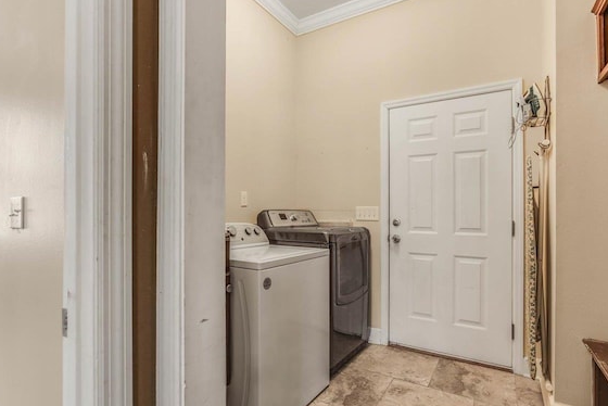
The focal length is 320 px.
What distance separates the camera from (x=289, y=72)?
299 centimetres

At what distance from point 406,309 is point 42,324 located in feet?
7.35

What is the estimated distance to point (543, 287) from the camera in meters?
1.65

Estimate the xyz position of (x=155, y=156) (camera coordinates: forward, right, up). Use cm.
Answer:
(71, -32, 10)

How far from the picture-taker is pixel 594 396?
4.38 ft

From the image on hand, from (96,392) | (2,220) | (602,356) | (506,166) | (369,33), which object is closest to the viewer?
(96,392)

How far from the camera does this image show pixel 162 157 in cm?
70

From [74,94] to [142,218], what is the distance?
27 centimetres

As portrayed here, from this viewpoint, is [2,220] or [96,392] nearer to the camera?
[96,392]

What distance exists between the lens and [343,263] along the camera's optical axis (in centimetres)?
216

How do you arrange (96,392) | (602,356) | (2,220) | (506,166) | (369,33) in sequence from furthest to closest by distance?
(369,33) > (506,166) > (602,356) > (2,220) > (96,392)

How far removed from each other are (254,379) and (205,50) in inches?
53.0

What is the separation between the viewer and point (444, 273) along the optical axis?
2.32m

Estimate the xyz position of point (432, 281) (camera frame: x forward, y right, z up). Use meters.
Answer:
(2.37, 0.97, -0.59)

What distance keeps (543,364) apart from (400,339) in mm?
993

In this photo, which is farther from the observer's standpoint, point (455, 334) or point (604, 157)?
point (455, 334)

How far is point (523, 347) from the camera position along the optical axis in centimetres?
203

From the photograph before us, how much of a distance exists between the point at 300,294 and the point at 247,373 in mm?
447

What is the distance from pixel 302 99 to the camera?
9.95 feet

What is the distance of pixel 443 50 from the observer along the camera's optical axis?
2.39m

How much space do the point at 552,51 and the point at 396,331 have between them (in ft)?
6.78

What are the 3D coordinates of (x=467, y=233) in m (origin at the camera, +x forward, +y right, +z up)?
(2.26, 1.17, -0.22)

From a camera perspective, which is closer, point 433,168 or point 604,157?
point 604,157
